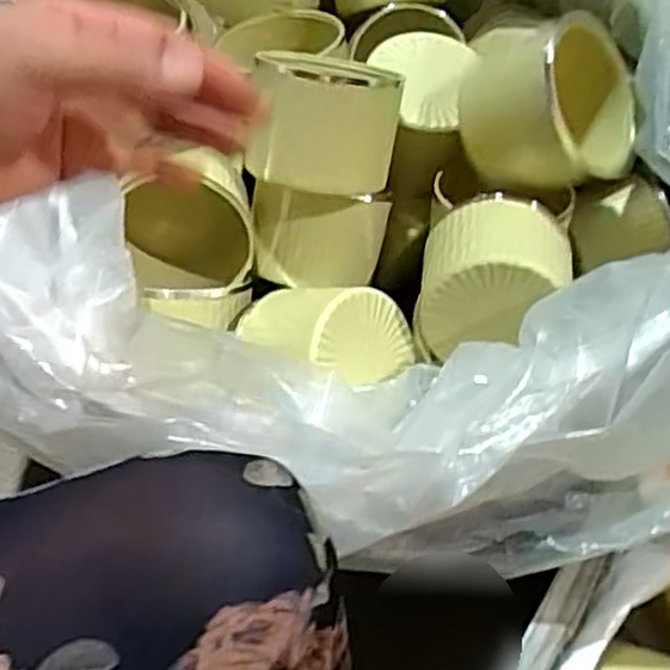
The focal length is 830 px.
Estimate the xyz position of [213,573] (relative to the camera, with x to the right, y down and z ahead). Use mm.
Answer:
(-47, 93, 327)

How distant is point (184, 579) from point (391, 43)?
1.588 feet

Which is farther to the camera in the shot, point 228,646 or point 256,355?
point 256,355

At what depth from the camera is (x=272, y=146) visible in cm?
56.3

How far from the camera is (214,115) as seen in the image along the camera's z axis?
381mm

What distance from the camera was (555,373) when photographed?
0.447 metres

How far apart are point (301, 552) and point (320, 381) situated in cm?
16.0

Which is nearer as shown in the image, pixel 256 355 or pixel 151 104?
pixel 151 104

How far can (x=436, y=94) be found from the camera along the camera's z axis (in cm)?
65.9

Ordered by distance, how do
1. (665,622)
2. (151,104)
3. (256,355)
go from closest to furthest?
(151,104) < (256,355) < (665,622)

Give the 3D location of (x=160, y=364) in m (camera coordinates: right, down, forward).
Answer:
(-0.092, 0.016, 0.445)

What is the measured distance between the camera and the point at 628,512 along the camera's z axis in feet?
1.647

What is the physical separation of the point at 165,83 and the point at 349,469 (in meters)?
0.218

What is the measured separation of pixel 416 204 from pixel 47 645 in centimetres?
50.0

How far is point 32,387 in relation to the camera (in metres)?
0.435

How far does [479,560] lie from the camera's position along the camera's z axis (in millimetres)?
493

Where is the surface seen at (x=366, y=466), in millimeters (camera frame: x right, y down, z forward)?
(16, 67, 429)

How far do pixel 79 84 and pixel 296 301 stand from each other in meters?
0.300

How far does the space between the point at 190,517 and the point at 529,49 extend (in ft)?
1.327

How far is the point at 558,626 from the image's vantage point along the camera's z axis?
1.714 feet

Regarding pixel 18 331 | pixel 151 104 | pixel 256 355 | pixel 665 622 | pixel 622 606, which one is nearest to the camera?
pixel 151 104

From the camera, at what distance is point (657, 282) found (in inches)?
20.74

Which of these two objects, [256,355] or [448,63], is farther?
[448,63]
